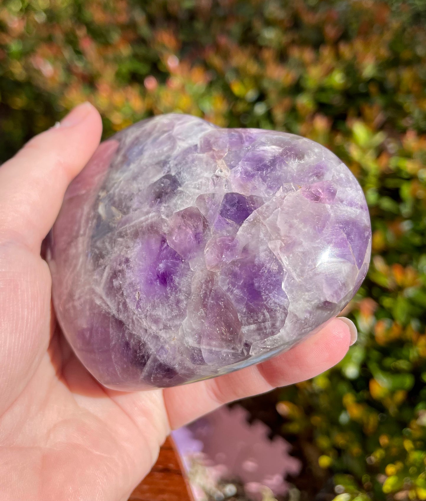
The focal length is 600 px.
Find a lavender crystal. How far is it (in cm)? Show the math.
Position in the image: (202, 249)
Edge pixels: (55, 297), (363, 199)
Span in pixels = √((363 − 55)² + (297 − 199)²) = 323 px
Real span ≈ 9.3 cm
Distance = focal length × real span ÷ span in pixels = 600 × 9.3 ÷ 323 = 17.3 cm
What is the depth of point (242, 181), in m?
0.17
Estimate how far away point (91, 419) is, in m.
0.20
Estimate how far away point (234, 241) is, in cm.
16.8
